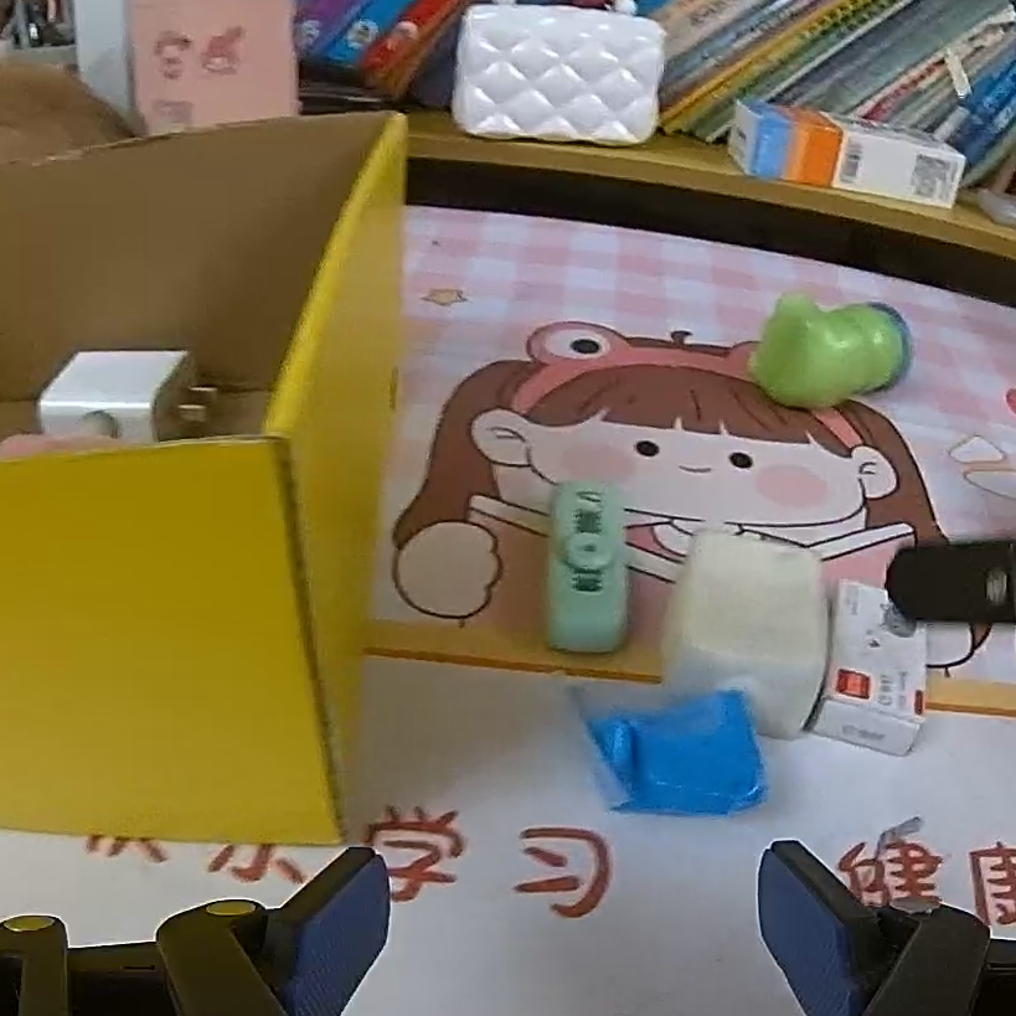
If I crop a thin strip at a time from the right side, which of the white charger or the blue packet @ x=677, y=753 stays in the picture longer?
the white charger
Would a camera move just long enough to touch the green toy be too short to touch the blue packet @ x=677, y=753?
no
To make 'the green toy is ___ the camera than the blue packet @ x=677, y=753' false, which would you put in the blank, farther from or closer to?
closer to
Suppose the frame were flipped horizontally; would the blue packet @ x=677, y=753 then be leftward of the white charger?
yes
